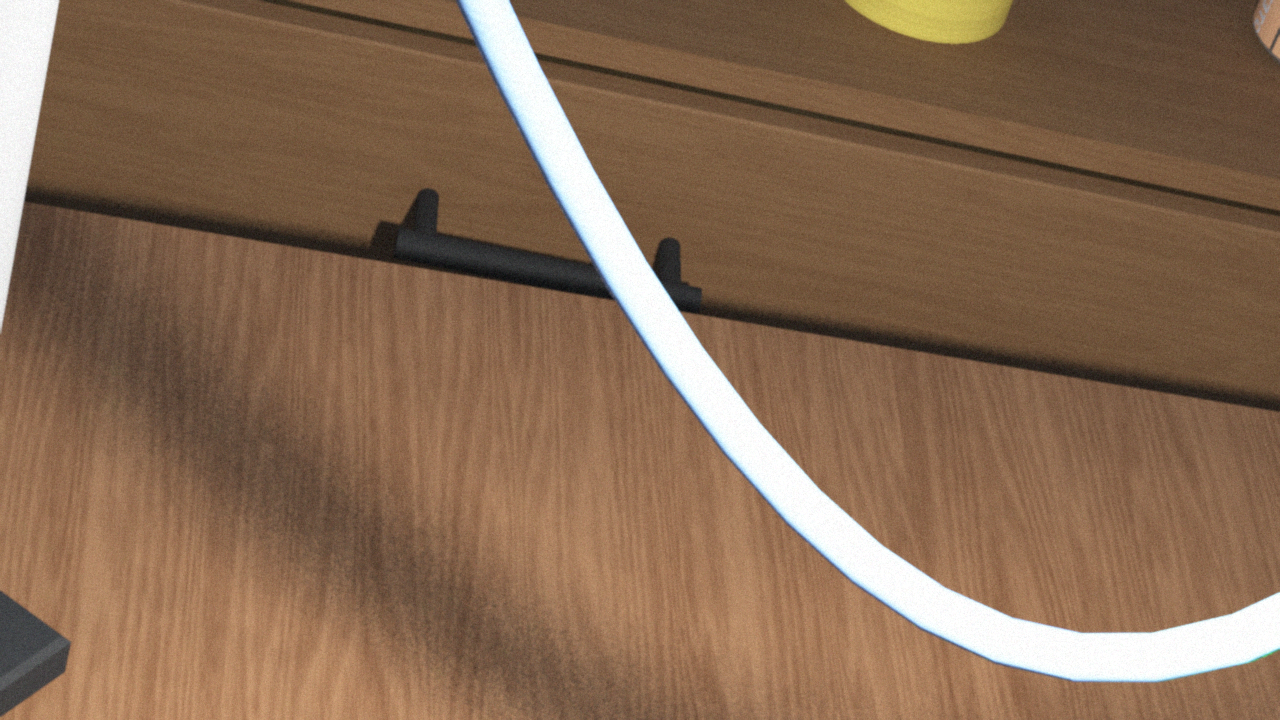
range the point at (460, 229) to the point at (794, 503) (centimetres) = 55
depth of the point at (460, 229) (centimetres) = 117
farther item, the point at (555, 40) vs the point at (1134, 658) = point at (555, 40)
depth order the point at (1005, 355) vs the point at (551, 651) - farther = point at (1005, 355)
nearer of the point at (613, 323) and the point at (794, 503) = point at (794, 503)
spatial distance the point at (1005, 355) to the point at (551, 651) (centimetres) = 35
